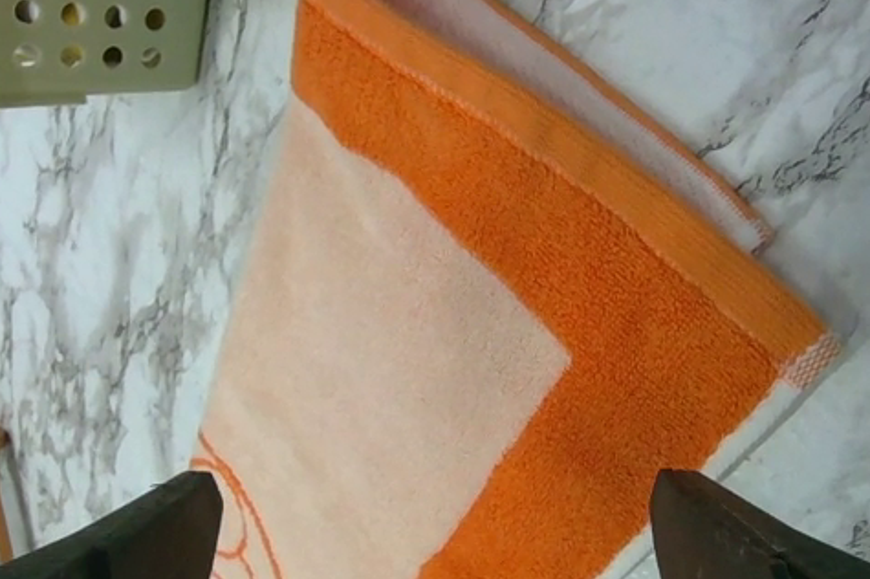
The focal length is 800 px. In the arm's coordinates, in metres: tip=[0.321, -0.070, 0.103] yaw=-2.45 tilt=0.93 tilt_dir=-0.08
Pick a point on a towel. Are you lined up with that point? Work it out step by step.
Towel: pixel (517, 334)
Spot straight below the gripper: (673, 387)
Offset right in the image ~ -0.052 m
Offset up in the image ~ 0.006 m
Image right, in the arm's axes = (cos(yaw), sin(yaw)) = (cos(-2.45), sin(-2.45)) = (-0.770, -0.638)
Image up, in the arm's axes = (-sin(yaw), cos(yaw)) = (0.638, -0.770)
Move = offset right * image right + offset up * image up = -0.052 * (-0.770, -0.638) + 0.006 * (0.638, -0.770) = (0.044, 0.029) m
New position = tip + move = (0.321, -0.070) + (0.044, 0.029) = (0.365, -0.041) m
Distance to move = sqrt(0.044**2 + 0.029**2) = 0.053 m
Lined up (within 0.02 m)? 0.053 >= 0.02, so no
